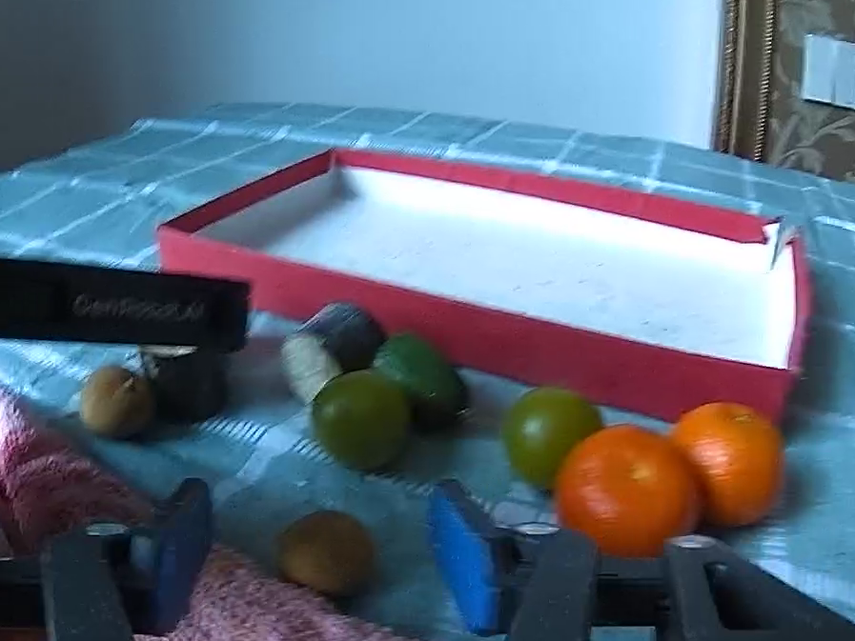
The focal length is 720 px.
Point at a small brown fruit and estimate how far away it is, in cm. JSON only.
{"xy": [328, 553], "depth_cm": 18.9}
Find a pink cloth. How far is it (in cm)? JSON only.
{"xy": [253, 633], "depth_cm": 16.5}
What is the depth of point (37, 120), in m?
1.127
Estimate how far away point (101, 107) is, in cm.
109.4
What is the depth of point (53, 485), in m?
0.216
